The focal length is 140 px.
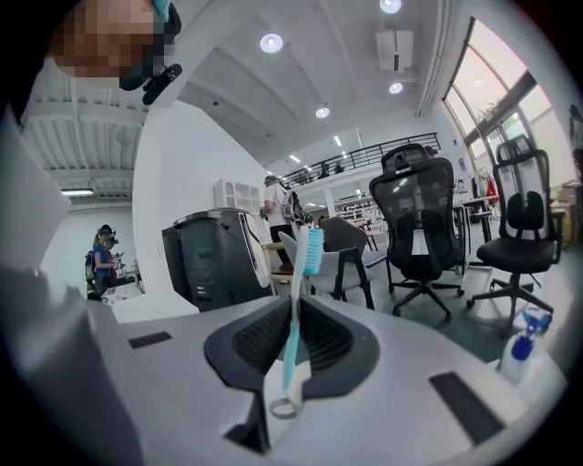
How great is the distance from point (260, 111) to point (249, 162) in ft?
10.208

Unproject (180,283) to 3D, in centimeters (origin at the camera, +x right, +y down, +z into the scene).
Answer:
(-110.4, 51.9, 105.9)

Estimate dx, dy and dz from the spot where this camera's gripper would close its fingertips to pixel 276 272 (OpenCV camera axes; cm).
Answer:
(-16.2, 33.9, 112.0)

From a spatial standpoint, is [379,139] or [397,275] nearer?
[397,275]

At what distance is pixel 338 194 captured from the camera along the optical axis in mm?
6120

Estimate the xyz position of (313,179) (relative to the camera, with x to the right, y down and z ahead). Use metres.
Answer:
(0.910, -2.427, 6.381)

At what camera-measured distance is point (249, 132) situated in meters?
5.137

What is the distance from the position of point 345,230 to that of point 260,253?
2.777 feet

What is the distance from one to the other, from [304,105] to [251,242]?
6055 mm

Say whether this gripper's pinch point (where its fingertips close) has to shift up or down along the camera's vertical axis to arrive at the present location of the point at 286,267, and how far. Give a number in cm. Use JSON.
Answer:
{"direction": "down", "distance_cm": 32.1}

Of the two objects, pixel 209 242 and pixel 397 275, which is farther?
pixel 397 275

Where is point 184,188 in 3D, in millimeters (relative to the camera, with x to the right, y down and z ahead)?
(-1801, -673, 1845)

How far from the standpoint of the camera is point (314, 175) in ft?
20.894

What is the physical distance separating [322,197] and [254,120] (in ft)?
14.832

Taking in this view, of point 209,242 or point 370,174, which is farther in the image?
point 370,174

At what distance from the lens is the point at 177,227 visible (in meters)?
0.976

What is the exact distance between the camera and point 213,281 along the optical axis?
0.909 metres

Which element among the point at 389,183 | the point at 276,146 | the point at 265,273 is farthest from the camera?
the point at 276,146

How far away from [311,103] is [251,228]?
5.976 m

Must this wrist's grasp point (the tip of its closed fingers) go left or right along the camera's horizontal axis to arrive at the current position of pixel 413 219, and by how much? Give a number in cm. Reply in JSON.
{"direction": "right", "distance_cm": 74.8}

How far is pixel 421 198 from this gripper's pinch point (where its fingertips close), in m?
0.935

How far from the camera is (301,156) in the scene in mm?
6264

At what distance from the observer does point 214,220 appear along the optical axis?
95.2 centimetres

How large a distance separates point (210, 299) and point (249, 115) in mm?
6390

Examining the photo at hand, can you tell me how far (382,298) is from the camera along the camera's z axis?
1.080 meters

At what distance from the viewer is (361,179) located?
5255 millimetres

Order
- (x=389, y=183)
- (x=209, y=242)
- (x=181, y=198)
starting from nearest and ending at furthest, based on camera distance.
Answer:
(x=389, y=183)
(x=209, y=242)
(x=181, y=198)
